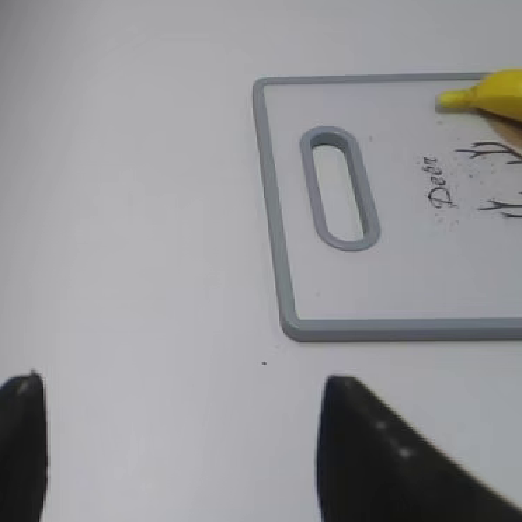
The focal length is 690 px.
depth from camera for the board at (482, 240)
Measure in cm. No need to be exact.
About 42 cm

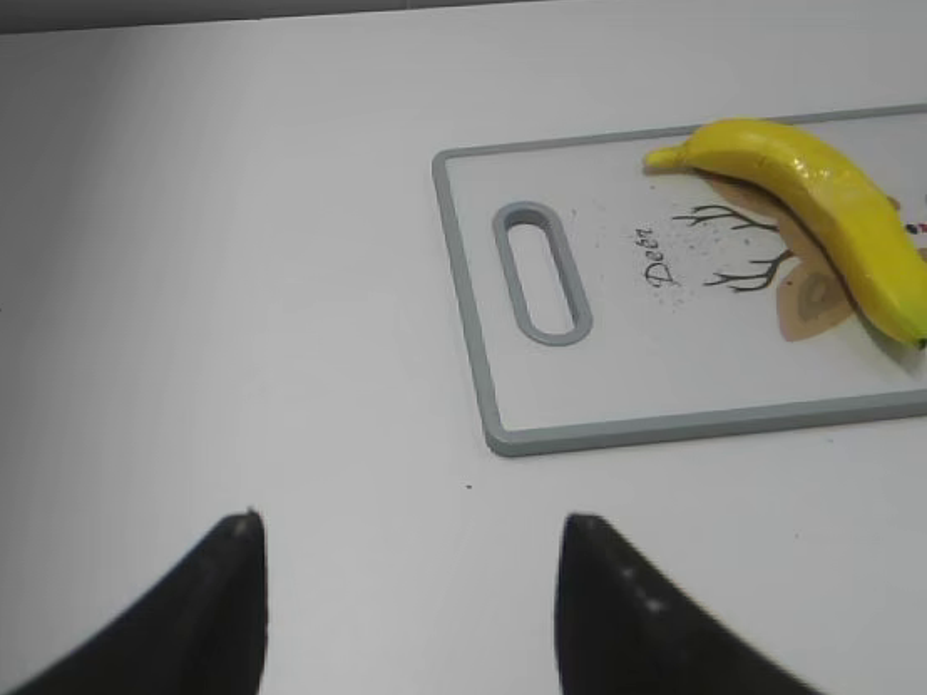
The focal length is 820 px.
depth from camera for the banana
Measure in cm. No need to be exact.
About 46 cm

